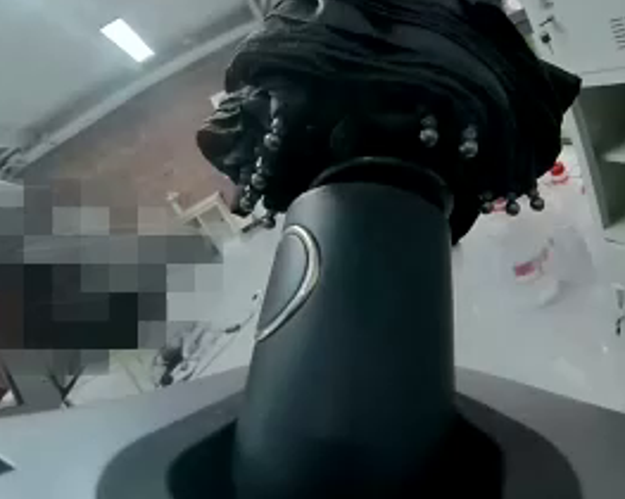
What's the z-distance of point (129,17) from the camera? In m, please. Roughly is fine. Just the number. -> 3.16
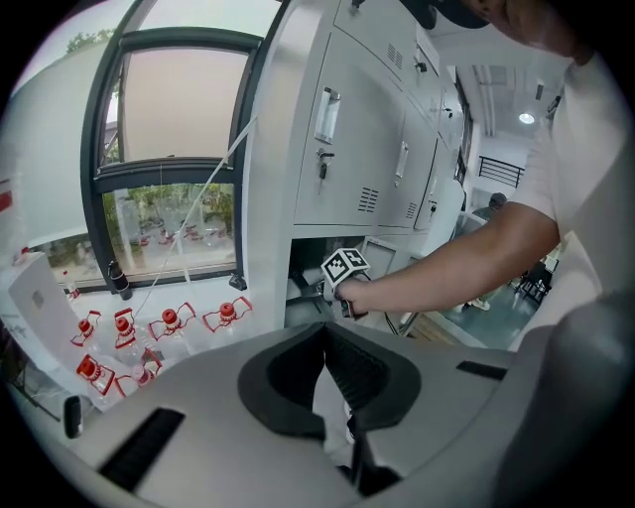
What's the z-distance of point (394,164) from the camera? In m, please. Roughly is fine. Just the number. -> 0.38
